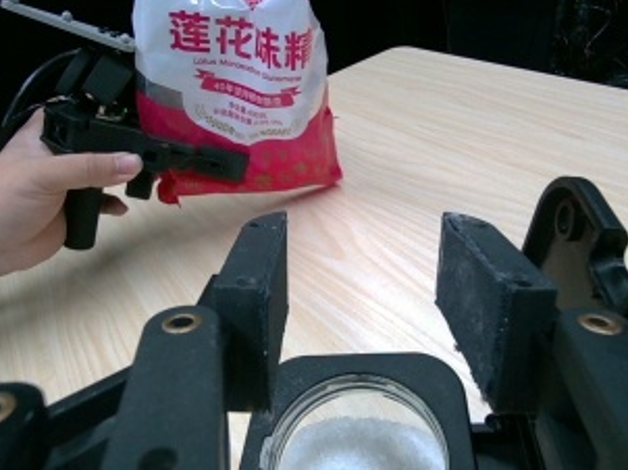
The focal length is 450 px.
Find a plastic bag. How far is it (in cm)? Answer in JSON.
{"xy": [227, 28], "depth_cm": 28.1}
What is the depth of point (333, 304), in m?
0.30
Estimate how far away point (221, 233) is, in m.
0.38
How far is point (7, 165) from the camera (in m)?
0.29
